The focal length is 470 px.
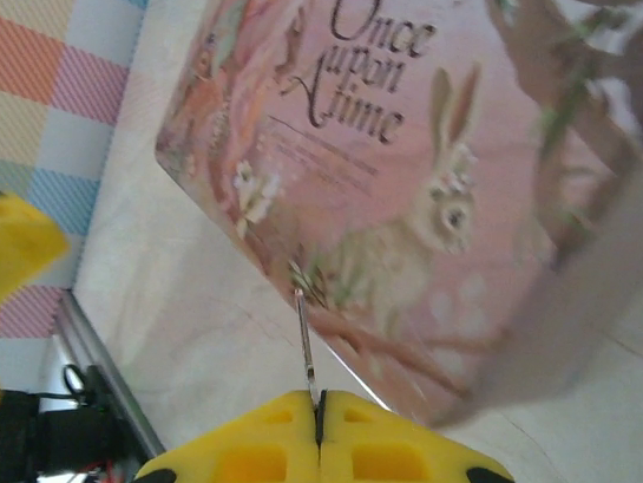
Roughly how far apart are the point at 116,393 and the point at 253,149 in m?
0.393

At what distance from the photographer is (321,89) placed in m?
0.180

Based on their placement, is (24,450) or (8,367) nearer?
(24,450)

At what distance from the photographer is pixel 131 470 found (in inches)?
16.75

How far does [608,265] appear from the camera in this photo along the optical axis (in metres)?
0.174

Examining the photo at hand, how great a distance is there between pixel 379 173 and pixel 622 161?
0.226 ft

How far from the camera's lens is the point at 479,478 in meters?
0.061

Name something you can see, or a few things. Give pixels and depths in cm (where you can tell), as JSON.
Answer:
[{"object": "thin silvery key", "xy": [306, 343]}, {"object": "pink illustrated tin box", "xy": [435, 136], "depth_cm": 13.6}]

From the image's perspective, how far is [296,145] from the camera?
18.5 centimetres

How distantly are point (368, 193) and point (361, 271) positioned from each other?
0.026 metres

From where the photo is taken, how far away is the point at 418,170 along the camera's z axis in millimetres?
139

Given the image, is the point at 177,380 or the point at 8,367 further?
the point at 8,367

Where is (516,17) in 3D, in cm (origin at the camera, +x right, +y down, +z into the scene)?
(5.1, -5.9, 12.2)

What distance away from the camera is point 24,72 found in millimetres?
601

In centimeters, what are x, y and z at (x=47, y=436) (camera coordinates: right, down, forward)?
(-25.4, 18.1, 42.0)

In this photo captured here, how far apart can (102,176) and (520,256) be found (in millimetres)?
648

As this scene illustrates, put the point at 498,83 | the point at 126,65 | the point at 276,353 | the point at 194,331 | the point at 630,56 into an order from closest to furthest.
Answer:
1. the point at 630,56
2. the point at 498,83
3. the point at 276,353
4. the point at 194,331
5. the point at 126,65

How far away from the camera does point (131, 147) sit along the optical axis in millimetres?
576
